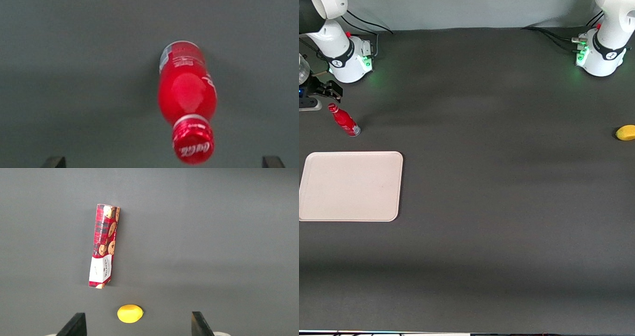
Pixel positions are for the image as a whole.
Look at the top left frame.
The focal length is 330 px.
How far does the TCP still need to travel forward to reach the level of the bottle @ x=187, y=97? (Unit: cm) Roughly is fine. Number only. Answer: 10
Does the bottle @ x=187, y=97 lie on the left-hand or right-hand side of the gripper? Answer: right
